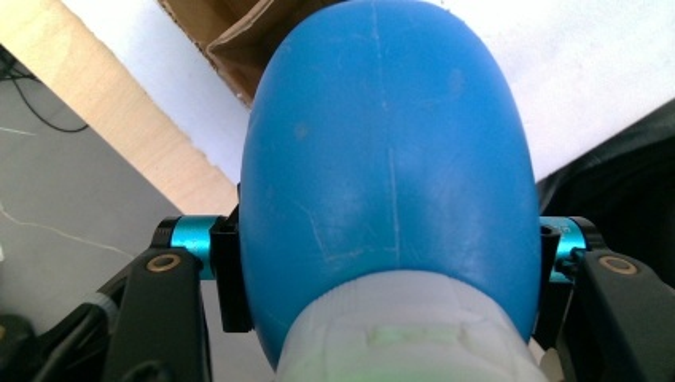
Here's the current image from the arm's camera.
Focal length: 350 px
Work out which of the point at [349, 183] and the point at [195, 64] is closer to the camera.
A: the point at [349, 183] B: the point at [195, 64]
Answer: A
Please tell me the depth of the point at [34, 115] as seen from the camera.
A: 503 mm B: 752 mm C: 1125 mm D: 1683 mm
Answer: C
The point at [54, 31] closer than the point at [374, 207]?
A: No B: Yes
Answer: A
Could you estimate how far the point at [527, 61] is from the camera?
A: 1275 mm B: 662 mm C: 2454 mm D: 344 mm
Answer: D
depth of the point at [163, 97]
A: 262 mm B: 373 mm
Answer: B
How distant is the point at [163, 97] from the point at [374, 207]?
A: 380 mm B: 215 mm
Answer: A
